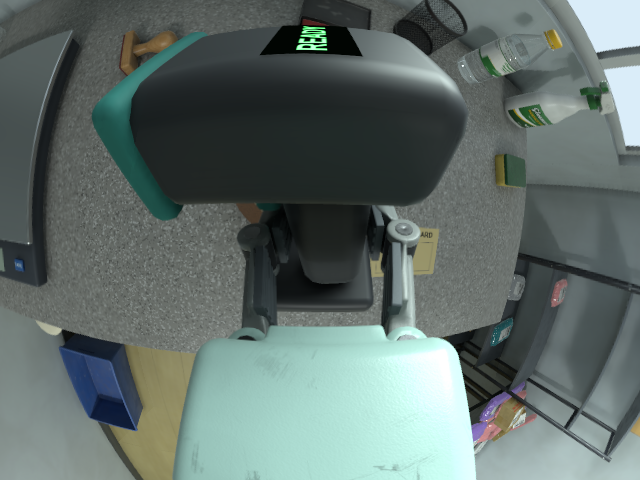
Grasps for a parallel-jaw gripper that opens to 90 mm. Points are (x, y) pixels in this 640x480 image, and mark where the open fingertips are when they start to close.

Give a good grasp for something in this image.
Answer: [[506, 152], [508, 191]]

